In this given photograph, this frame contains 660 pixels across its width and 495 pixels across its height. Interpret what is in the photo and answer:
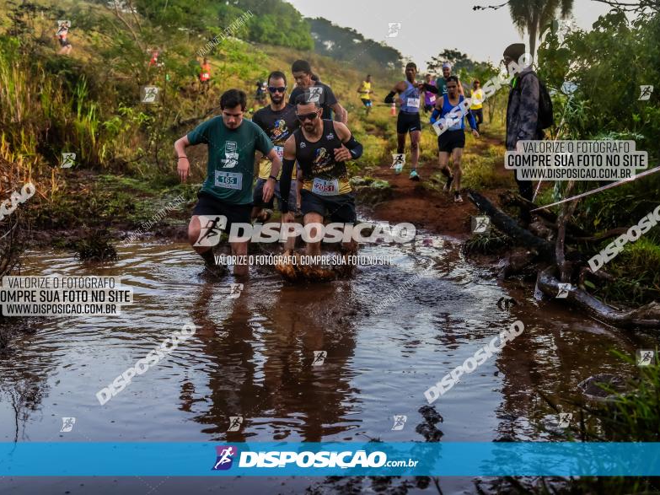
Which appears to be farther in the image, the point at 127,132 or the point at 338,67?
the point at 338,67

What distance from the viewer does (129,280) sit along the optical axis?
7827mm

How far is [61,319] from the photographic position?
20.7ft

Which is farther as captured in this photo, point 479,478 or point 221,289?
point 221,289

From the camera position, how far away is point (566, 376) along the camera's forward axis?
16.4 ft

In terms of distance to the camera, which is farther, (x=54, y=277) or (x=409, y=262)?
(x=409, y=262)

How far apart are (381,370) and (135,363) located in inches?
72.1

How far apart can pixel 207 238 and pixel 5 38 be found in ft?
40.2

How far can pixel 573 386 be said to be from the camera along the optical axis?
189 inches

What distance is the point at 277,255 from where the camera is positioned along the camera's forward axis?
8.74 meters

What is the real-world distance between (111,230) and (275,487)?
767 centimetres

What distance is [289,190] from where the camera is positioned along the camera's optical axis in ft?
27.1

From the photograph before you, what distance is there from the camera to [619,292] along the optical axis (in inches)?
269

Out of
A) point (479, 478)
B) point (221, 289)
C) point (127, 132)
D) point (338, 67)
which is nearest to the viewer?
point (479, 478)

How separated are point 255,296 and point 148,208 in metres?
4.93

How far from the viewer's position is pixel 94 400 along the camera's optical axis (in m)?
4.53

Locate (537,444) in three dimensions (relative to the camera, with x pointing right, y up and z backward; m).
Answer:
(1.14, -1.08, -3.89)

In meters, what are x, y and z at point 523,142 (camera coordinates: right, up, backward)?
(2.24, 1.21, -8.18)

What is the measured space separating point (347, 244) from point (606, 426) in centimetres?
517

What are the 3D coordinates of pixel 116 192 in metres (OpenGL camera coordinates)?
(-3.72, 0.96, -12.21)

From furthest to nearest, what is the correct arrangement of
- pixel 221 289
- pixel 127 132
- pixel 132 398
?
pixel 127 132, pixel 221 289, pixel 132 398

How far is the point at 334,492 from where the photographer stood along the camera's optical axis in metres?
3.43

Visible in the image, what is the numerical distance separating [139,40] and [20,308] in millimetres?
12719
